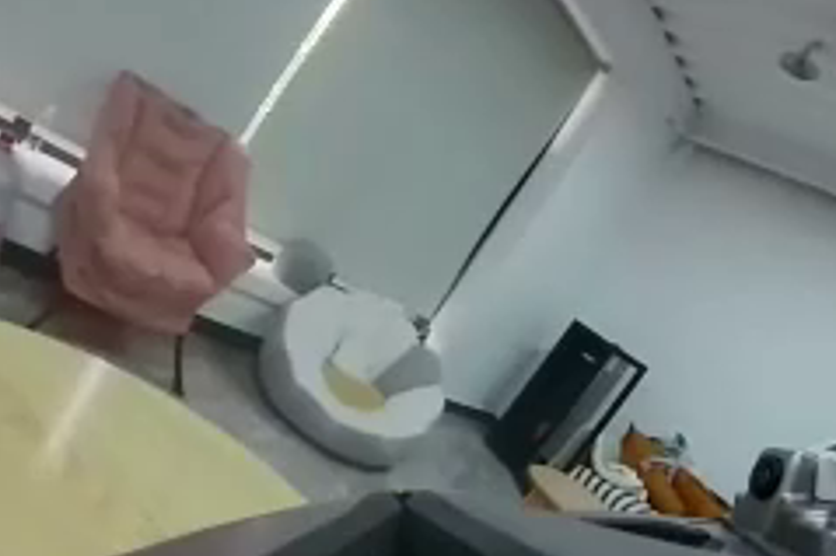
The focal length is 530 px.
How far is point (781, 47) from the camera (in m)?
2.376
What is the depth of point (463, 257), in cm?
318.9
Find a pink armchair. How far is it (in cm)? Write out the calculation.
Pixel: (152, 222)
Edge pixels: (68, 187), (234, 277)
Size in pixels = √((234 − 68)² + (277 − 187)²) = 189 px
Real size ≈ 59.7 cm
Depth = focal length × real size ÷ size in pixels = 530 × 59.7 ÷ 189 = 167.4 cm
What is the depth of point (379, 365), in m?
2.464
